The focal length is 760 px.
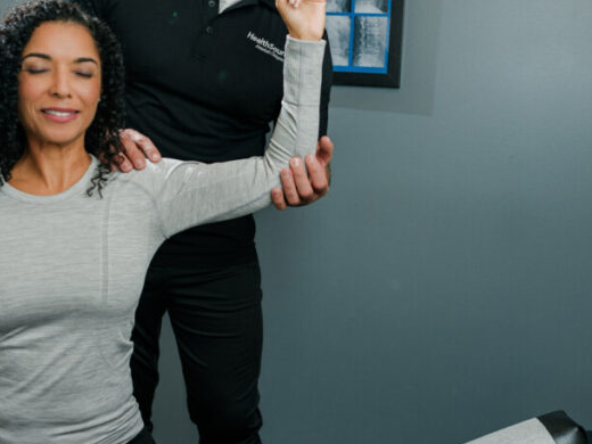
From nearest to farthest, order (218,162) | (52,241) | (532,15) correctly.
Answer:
(52,241) → (218,162) → (532,15)

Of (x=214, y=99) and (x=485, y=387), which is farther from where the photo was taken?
(x=485, y=387)

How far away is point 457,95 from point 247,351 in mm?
1011

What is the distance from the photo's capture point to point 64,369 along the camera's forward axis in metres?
1.20

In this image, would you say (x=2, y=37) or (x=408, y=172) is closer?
(x=2, y=37)

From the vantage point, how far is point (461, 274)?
7.38 ft

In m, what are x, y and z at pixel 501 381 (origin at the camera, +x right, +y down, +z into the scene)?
(0.61, 0.47, 2.27)

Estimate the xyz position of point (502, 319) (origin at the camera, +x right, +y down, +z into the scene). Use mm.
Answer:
(603, 282, 2235)

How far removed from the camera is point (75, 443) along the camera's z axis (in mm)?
1210

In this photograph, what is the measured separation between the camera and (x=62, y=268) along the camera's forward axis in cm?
118

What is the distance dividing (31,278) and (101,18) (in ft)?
1.95

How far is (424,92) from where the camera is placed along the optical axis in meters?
2.18

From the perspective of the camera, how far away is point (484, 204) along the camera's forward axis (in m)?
2.20

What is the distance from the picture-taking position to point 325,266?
2.35m

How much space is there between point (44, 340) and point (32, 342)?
2cm

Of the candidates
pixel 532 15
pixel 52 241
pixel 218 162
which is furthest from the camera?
pixel 532 15

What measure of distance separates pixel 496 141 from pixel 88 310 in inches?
53.3

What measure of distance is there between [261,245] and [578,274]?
94cm

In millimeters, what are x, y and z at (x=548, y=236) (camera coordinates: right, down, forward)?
(718, 39, 2164)

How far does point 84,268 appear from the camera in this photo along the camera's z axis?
1.20 metres

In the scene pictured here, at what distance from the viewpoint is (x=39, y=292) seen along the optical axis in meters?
1.17

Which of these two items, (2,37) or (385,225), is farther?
(385,225)

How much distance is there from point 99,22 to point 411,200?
120cm
